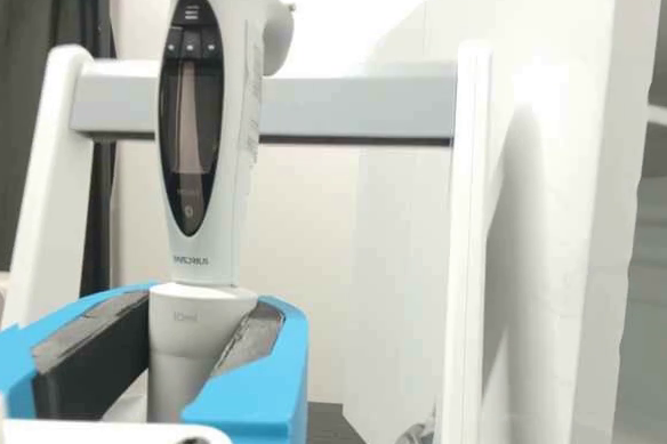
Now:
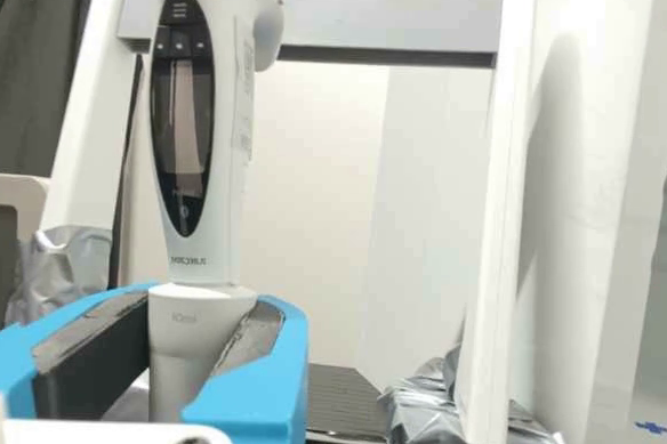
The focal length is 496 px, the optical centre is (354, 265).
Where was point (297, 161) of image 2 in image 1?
[283, 189]
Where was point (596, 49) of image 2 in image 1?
[554, 130]
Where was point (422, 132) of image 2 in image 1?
[395, 185]
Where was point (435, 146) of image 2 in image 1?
[408, 202]
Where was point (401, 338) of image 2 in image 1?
[384, 394]
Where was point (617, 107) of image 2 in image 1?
[576, 193]
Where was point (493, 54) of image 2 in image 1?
[451, 135]
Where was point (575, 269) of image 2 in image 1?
[544, 353]
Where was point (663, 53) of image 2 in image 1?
[620, 138]
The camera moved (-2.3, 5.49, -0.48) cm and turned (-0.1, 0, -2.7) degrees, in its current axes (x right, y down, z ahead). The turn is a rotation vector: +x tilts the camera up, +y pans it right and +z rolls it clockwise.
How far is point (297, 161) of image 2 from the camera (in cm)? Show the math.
Match in image 1: (283, 189)
Lens distortion: small
Without the rotation = (283, 189) rotated by (0.1, 0, 2.7) degrees = (287, 185)
Shift in y = 185 − 161 = 24 px
Pixels from centre = 185 − 265 = -80 px
Depth = (focal length × move down − pixels from centre × move ahead) / shift = (496 × 5.49 − (-80) × (-0.48)) / 24 = (2723.04 − 38.4) / 24 = 2684.64 / 24 = 111.9 cm
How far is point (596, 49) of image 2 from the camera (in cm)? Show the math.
Match in image 1: (554, 130)
Lens distortion: small
Without the rotation = (554, 130) rotated by (0.1, 0, 2.7) degrees = (560, 139)
Shift in y = 139 − 49 = 90 px
Pixels from centre = 139 − 265 = -126 px
Depth = (focal length × move down − pixels from centre × move ahead) / shift = (496 × 5.49 − (-126) × (-0.48)) / 90 = (2723.04 − 60.48) / 90 = 2662.56 / 90 = 29.6 cm
